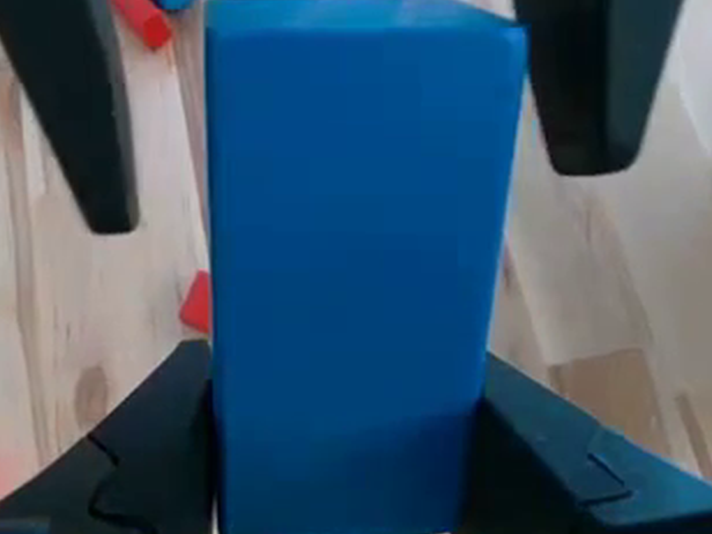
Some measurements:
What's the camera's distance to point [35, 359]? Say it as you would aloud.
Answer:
three hundred forty millimetres
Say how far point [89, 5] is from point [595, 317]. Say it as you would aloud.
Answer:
two hundred eighty-seven millimetres
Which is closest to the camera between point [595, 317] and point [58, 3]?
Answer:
point [58, 3]
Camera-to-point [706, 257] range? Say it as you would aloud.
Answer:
three hundred thirty-four millimetres
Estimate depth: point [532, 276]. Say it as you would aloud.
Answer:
three hundred thirty-six millimetres
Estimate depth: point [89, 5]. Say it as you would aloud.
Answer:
seventy-six millimetres
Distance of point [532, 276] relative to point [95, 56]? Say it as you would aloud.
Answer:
two hundred seventy-eight millimetres
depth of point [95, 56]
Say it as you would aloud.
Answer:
eighty millimetres
